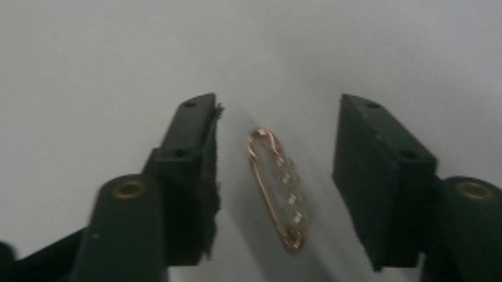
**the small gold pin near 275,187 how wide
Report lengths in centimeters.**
1.3 cm.

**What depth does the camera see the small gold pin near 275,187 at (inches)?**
4.6 in.

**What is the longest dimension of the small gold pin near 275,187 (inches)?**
1.5 in.

